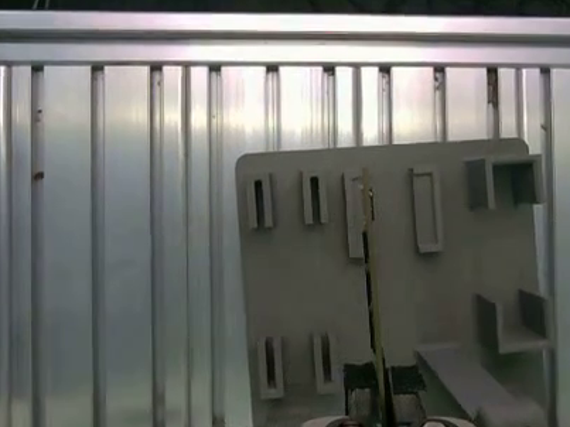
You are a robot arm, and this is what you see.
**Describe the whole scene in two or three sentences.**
A grey plate with rounded corners and several raised holders lies on a silvery, ribbed metal surface. Some of the holders are narrow slots, while others are larger brackets on the right. A thin, upright strip and dark gripper parts show in front of the plate at the bottom of the view.

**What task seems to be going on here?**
Possibly placing or removing parts in a fixture

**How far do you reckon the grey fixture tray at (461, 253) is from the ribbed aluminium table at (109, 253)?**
24.2 cm

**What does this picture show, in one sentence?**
It shows a grey plate with raised slots and brackets on a shiny ribbed metal surface, with part of a gripper visible at the bottom.

